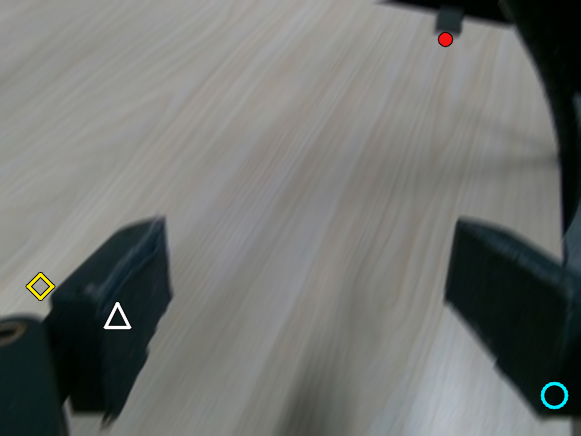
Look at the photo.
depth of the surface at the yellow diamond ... 161 millimetres
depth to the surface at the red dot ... 320 millimetres
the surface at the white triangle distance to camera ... 69 millimetres
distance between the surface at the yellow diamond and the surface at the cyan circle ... 177 millimetres
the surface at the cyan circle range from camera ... 71 millimetres
